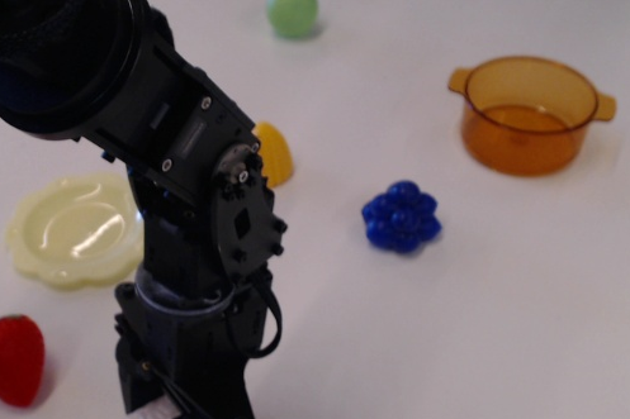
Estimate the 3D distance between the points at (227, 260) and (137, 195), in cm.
4.3
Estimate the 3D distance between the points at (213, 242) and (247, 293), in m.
0.041
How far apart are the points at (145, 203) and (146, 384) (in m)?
0.117
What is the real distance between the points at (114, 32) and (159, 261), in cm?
12.5
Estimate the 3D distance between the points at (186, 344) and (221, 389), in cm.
2.8
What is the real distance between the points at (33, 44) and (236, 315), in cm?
17.1
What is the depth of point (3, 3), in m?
0.160
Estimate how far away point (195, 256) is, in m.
0.280
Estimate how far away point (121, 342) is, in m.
0.359
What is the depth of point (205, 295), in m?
0.299
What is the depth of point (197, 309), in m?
0.297
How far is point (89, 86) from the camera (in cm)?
18.4
